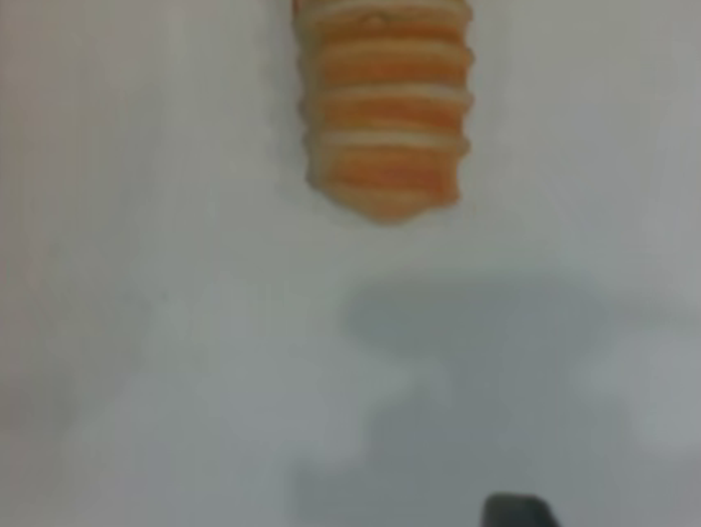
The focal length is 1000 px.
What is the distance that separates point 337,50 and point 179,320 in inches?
4.58

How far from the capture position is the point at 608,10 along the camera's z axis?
0.402 meters

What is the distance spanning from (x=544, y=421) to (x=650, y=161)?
0.109 m

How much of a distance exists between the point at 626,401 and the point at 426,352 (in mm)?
80

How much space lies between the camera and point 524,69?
397mm

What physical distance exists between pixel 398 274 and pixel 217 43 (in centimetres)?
11.3

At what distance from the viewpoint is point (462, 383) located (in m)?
0.384

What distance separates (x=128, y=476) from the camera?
37.2cm

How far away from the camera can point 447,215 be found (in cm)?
39.0

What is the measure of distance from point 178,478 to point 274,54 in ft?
0.548

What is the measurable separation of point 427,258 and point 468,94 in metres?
0.064

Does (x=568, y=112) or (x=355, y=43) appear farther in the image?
(x=568, y=112)

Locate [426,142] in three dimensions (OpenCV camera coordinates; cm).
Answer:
(2.6, -4.3, 35.5)

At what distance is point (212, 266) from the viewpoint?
382 millimetres

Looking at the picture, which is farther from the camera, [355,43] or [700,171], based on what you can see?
[700,171]

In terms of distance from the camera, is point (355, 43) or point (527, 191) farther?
point (527, 191)

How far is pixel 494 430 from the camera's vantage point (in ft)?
1.259

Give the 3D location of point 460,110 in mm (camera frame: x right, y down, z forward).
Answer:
(39, -55, 365)

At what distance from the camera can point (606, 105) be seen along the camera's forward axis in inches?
15.68

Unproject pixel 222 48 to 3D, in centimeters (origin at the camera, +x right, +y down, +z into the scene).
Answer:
(-4.9, -8.3, 39.0)

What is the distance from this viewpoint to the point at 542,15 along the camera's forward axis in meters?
0.400
